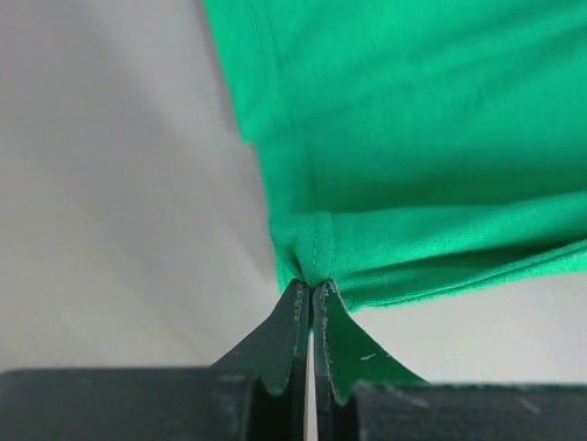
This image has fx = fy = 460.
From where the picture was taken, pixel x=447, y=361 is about 22.2 centimetres away.
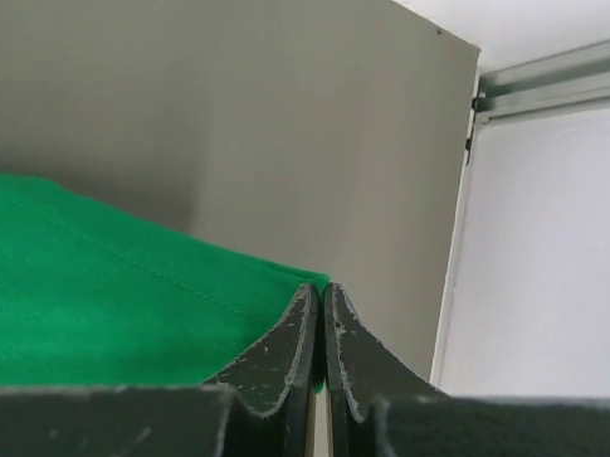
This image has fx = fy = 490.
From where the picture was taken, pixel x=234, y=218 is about 24.0 centimetres away.
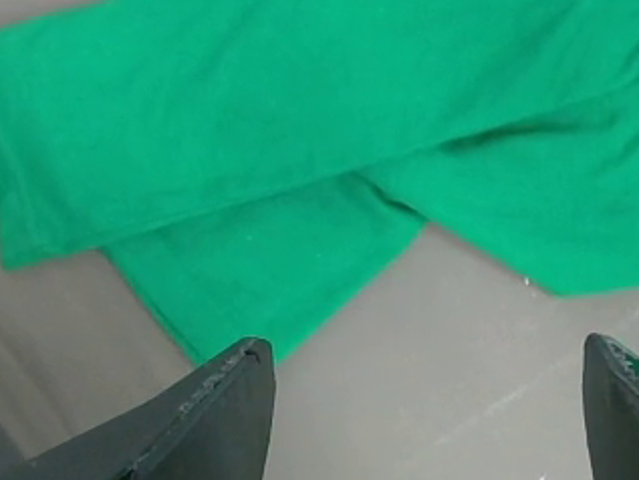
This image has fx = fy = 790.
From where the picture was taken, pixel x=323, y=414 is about 36.1 centimetres away.
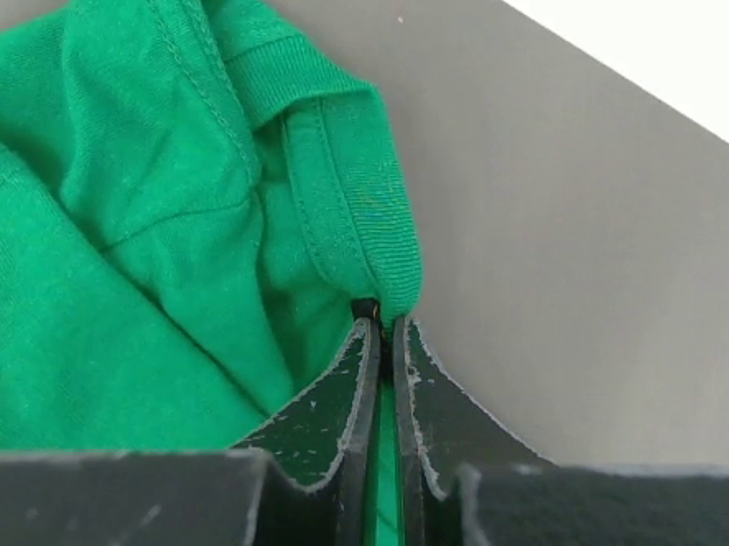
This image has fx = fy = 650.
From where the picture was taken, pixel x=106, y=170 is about 14.6 centimetres away.
